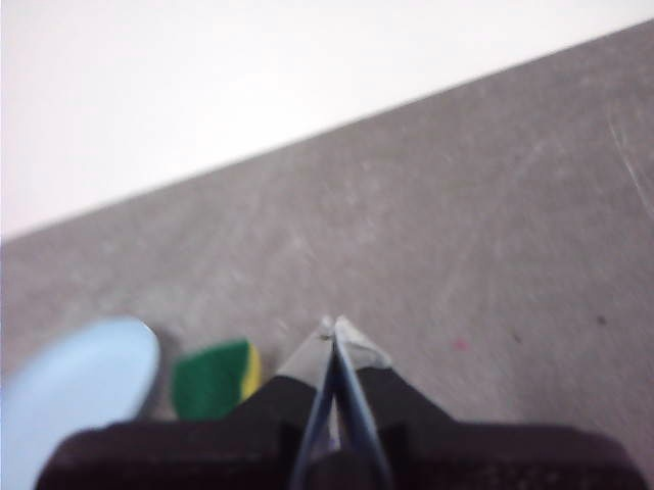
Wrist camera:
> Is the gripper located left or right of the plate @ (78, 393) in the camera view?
right
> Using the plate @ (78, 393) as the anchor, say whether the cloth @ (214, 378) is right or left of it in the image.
right
